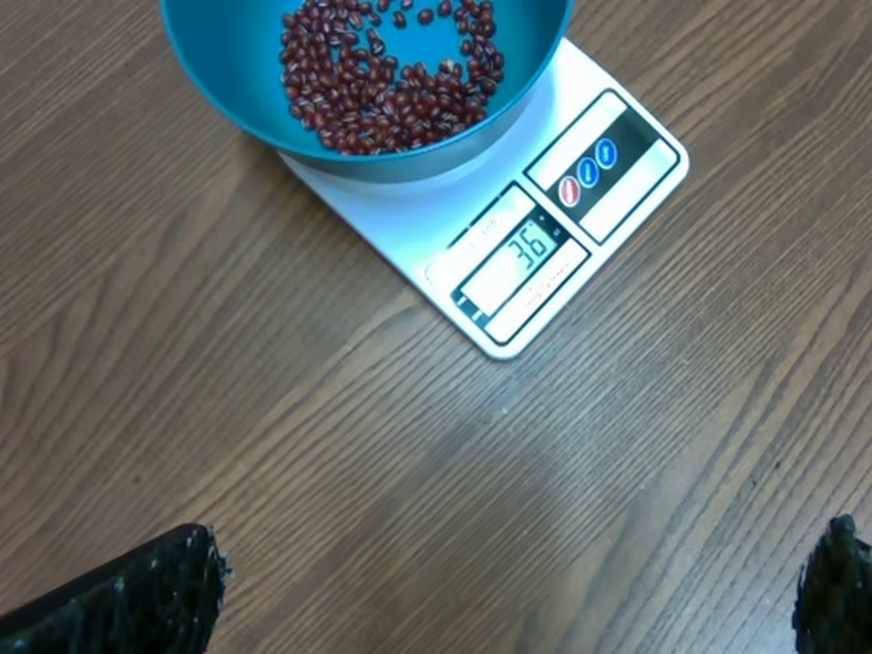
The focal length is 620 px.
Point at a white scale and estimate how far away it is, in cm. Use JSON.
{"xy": [501, 230], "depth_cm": 31.2}
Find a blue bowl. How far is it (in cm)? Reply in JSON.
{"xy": [222, 31], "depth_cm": 26.6}
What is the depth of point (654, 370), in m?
0.323
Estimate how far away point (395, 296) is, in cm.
32.6
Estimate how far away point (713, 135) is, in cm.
34.5
